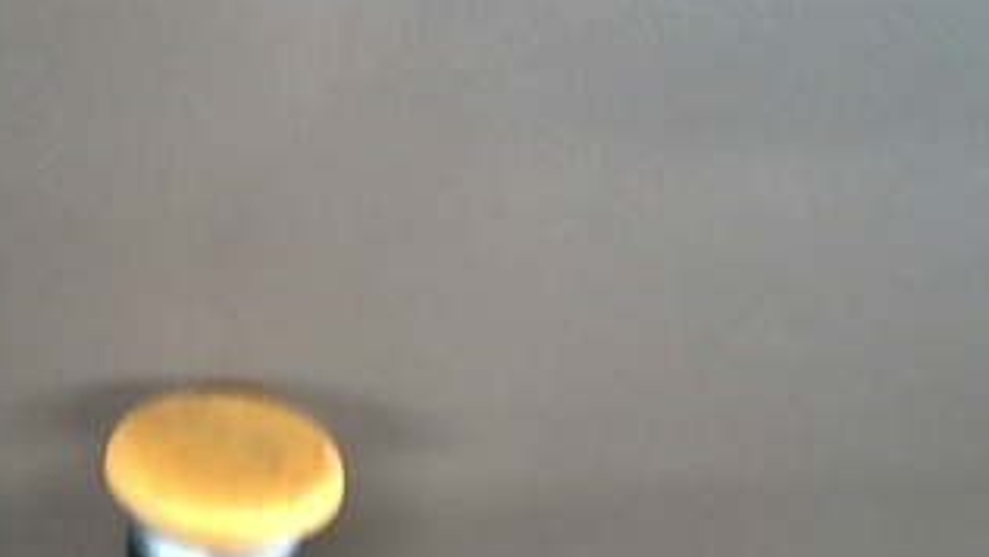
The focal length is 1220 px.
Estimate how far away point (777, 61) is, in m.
0.20
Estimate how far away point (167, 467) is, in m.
0.20
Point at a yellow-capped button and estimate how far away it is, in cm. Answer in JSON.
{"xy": [220, 467], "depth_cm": 19.8}
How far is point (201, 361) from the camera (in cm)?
21.9
